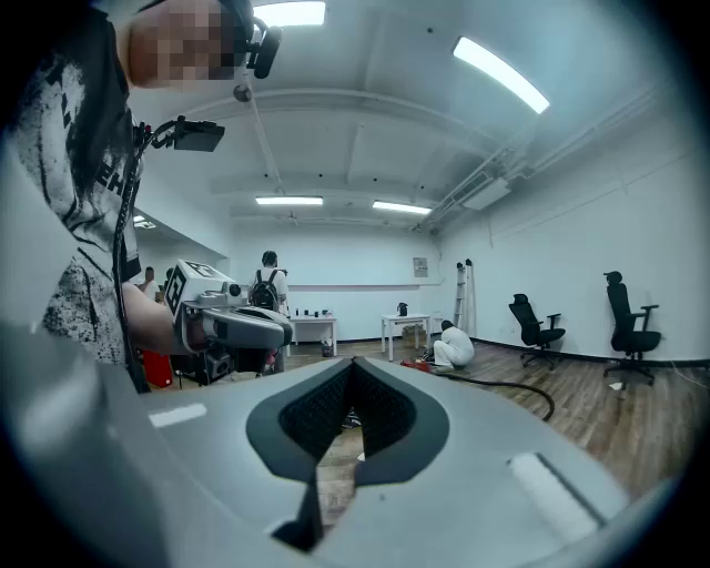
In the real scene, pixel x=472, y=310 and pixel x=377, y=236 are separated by 287.2 centimetres, point to point.
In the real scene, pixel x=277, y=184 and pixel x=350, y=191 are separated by 135.1 centimetres, point to point.
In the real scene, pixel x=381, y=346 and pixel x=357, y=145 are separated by 378.0 centimetres, point to point.
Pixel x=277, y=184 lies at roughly 267.3 centimetres from the camera.
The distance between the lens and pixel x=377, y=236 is 421.9 centimetres.
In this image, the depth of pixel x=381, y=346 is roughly 348.7 centimetres.
